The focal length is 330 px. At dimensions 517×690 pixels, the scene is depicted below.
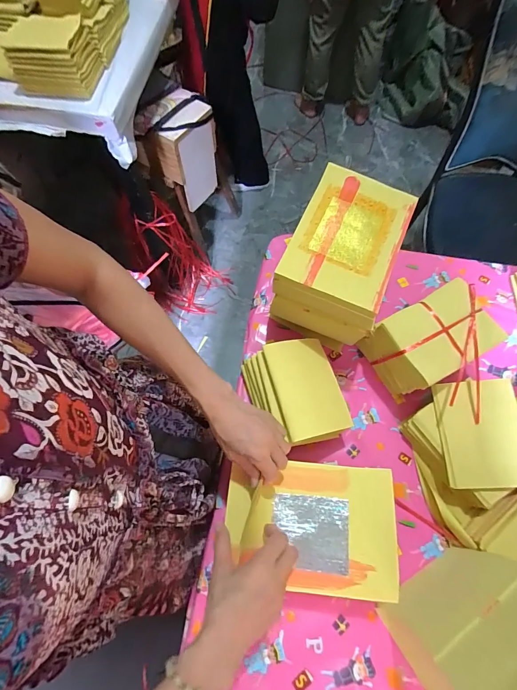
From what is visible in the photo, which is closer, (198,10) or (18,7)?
(18,7)

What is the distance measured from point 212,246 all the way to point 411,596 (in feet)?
5.022

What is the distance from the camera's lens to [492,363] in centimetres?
64.6

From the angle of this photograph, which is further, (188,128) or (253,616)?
(188,128)

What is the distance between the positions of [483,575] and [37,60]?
1.319 metres

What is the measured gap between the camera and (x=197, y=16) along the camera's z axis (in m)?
1.153

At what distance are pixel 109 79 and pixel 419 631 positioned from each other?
1.268 metres

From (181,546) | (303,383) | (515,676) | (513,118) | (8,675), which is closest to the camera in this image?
(8,675)

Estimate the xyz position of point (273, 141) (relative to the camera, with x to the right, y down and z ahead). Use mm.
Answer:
(88, -1169, 1919)

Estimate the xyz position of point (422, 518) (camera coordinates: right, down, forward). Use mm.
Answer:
(271, 287, 554)

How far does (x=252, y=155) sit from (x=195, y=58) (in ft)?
1.442

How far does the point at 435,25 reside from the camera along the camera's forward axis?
5.188ft

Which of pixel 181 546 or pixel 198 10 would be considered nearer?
pixel 181 546

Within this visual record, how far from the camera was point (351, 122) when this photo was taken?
184.9cm

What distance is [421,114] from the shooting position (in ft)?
6.050

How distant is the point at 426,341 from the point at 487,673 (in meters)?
0.383

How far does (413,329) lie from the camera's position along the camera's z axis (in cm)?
53.0

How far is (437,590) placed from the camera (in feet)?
1.658

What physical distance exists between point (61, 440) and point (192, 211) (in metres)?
1.242

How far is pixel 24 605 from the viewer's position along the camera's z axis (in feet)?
0.548

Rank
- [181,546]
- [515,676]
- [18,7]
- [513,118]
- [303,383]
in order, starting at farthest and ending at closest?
[513,118], [18,7], [303,383], [181,546], [515,676]

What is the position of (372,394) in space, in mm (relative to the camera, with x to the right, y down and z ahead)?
(215, 93, 631)

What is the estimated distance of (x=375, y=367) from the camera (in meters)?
0.625
